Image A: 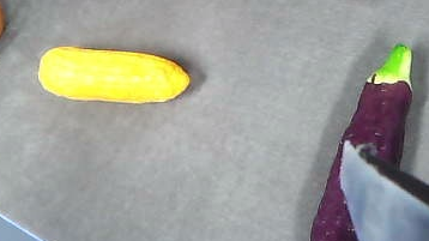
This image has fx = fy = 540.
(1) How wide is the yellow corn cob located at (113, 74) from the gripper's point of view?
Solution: about 4.1 centimeters
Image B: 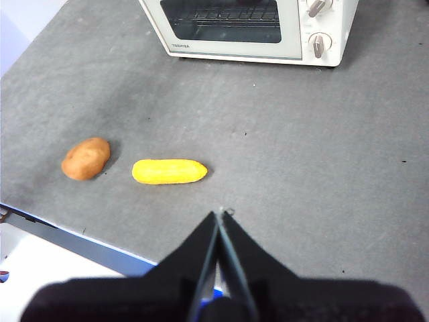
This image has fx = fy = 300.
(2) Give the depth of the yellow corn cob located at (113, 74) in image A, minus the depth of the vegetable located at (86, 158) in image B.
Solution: -13.0 centimeters
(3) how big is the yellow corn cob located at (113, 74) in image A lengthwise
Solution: about 12.9 centimeters
